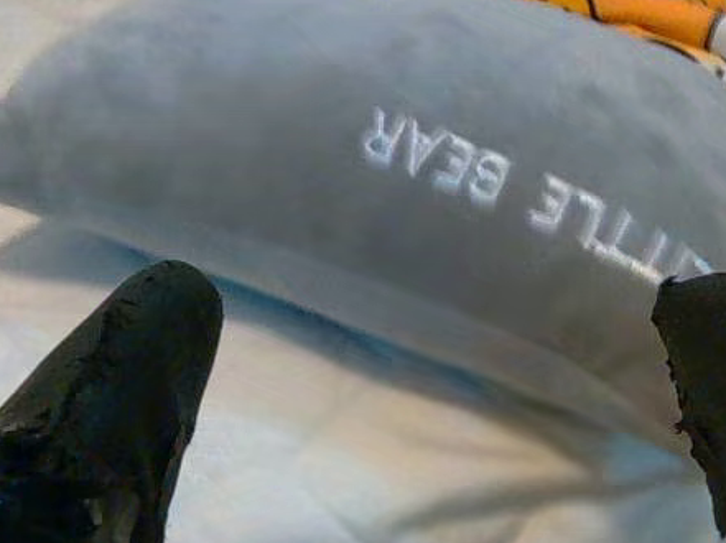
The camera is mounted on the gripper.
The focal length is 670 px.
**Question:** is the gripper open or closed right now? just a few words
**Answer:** open, fingers apart

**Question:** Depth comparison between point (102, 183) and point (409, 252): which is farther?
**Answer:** point (102, 183)

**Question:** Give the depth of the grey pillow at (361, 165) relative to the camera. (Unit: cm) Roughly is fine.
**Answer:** 27 cm

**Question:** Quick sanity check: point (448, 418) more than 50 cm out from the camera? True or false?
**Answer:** false

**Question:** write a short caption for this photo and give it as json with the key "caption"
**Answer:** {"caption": "a soft grey item with upside-down white lettering lying on a pale cloth, seen between two black gripper fingers"}

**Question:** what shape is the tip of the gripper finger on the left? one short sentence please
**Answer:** it's rounded at the tip.

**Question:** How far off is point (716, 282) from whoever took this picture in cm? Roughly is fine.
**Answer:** 9 cm

